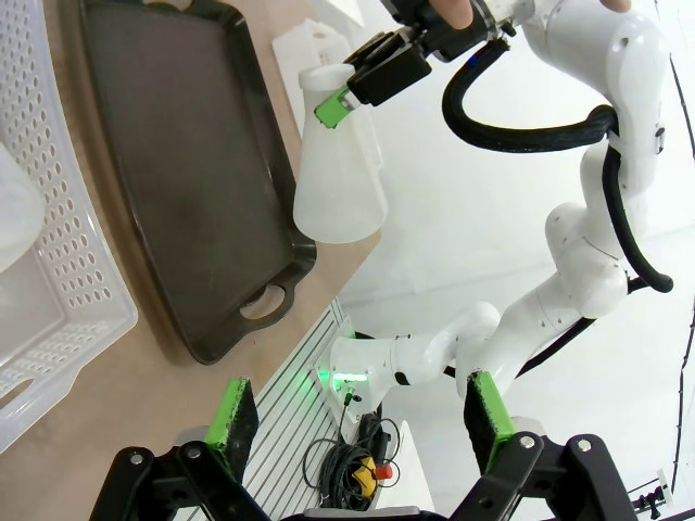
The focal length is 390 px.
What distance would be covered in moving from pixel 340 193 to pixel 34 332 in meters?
0.281

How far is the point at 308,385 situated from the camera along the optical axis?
84.1cm

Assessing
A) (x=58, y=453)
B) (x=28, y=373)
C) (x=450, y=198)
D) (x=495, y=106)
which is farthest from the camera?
(x=450, y=198)

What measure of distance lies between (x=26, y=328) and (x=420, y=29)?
0.375 metres

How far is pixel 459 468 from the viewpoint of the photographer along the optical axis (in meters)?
1.597

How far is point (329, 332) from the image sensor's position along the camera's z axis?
3.156ft

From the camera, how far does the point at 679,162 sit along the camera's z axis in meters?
0.908

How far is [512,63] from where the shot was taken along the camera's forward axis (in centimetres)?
100.0

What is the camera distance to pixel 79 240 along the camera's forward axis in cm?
20.0

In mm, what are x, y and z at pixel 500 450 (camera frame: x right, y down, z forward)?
(42, 51, 94)

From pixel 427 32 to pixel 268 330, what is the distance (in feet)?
1.209

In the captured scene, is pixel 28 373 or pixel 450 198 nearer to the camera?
pixel 28 373

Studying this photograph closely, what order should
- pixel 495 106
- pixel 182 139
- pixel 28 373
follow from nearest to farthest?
pixel 28 373 < pixel 182 139 < pixel 495 106

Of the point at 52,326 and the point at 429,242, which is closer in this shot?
the point at 52,326

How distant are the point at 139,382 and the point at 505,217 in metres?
1.184

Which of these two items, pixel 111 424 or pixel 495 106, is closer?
pixel 111 424

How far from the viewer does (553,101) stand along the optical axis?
1003 mm

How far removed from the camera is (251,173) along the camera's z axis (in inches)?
19.19

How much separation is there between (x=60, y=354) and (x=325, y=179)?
0.259 metres

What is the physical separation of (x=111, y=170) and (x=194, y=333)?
0.168 meters

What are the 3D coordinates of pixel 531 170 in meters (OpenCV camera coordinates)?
(0.580, -0.297, 1.122)

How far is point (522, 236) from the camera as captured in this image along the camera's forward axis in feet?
4.011

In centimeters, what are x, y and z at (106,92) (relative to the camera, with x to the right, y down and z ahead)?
(-21.5, -15.5, 28.4)
